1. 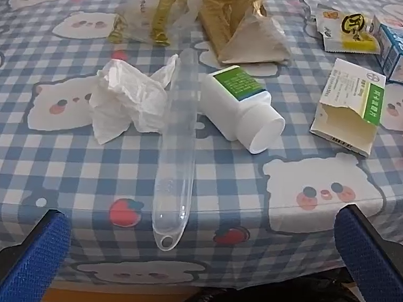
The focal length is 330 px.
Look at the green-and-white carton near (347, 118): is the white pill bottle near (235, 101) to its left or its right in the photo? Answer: Left
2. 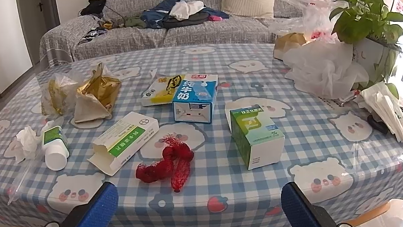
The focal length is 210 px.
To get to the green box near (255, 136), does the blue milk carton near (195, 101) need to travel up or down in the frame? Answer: Down
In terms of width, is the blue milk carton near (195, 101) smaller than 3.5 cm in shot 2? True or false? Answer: False
